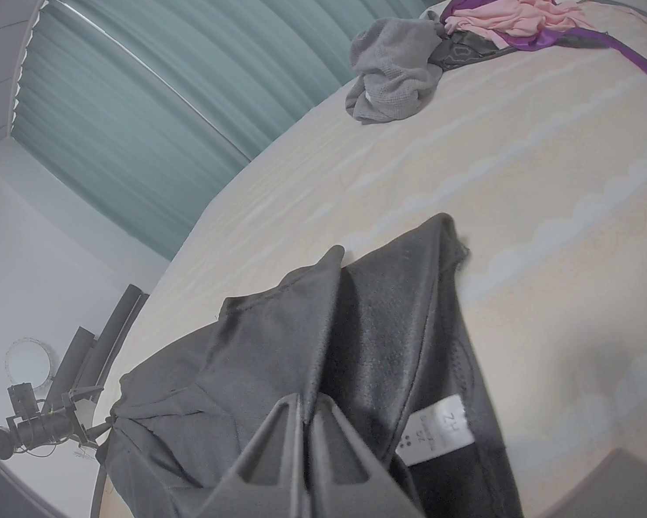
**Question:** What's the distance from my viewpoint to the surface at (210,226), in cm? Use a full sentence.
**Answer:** The range from the camera to the surface at (210,226) is 71.0 centimetres.

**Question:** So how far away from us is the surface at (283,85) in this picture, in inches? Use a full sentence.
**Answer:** The surface at (283,85) lies at roughly 47.4 inches from the camera.

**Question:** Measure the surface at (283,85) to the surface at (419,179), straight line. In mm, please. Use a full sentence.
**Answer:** The estimated distance from the surface at (419,179) to the surface at (283,85) is 1468 millimetres.

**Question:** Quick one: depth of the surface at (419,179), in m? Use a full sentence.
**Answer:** In this image, the depth of the surface at (419,179) is roughly 0.175 metres.

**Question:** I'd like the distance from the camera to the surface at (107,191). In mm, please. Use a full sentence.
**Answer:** Along the camera's viewing axis, the surface at (107,191) is 1591 millimetres out.

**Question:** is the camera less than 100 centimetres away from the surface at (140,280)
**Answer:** No

